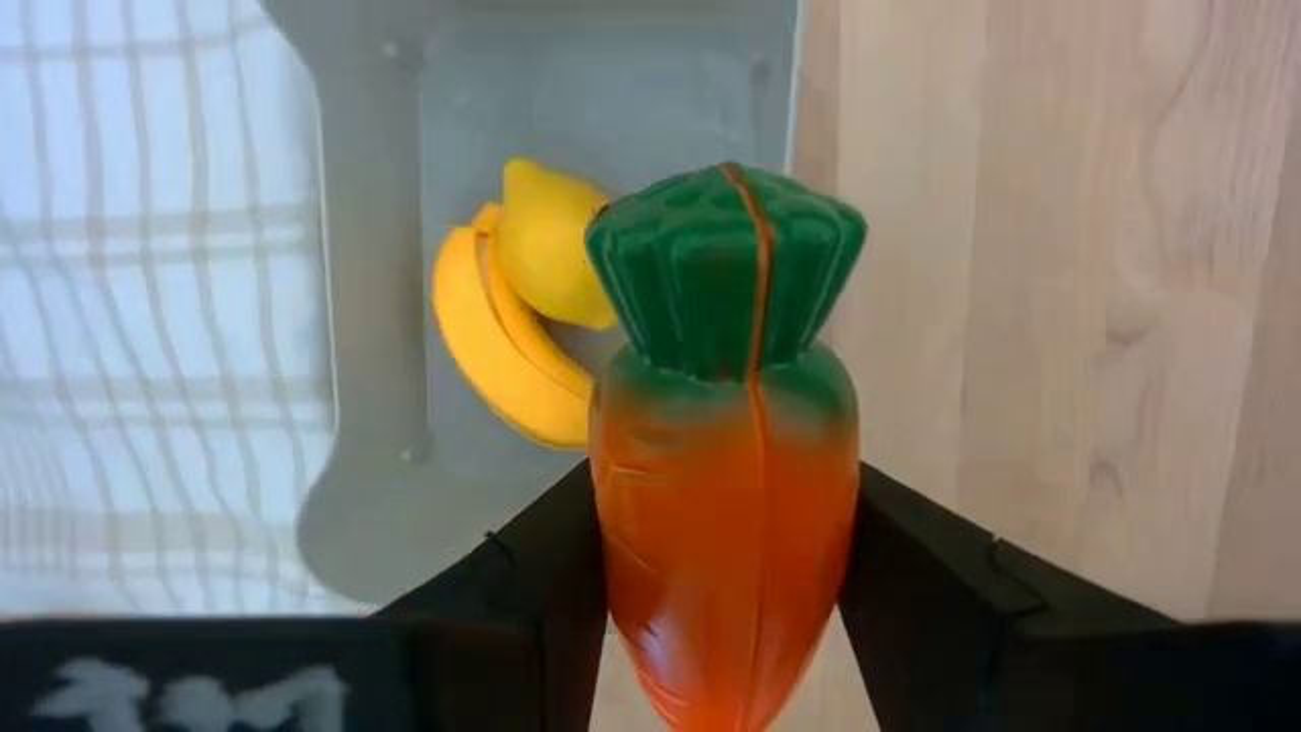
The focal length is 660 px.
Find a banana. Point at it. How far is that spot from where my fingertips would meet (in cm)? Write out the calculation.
Where the fingertips would meet: at (717, 479), depth ≈ 10.9 cm
Banana: at (531, 383), depth ≈ 20.8 cm
Ahead = object depth - fingertip depth = 20.8 - 10.9 = 9.9 cm
Right of the fingertips ≈ -4.9 cm
Down from the fingertips ≈ -1.3 cm
Total distance = √(ahead² + right² + down²) = √(9.9² + (-4.9)² + (-1.3)²) = 11.1 cm
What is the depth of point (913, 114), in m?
0.214
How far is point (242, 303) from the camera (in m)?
0.233
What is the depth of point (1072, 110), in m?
0.208
